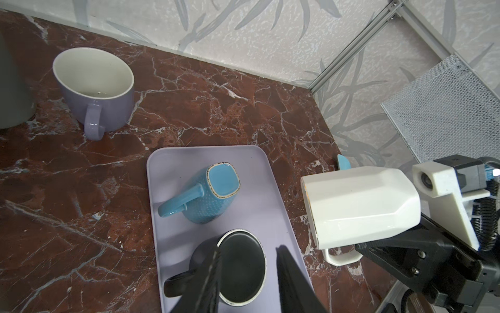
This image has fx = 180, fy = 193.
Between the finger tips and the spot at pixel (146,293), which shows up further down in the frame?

the spot at pixel (146,293)

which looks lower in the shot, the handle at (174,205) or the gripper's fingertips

the gripper's fingertips

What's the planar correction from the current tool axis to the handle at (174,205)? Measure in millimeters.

101 to the left and 79 down

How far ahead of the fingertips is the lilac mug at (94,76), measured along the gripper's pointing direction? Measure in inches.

10.0

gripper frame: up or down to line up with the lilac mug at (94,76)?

up

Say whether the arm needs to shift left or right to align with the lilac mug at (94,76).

left

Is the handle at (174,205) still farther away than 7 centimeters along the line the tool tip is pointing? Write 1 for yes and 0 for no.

1

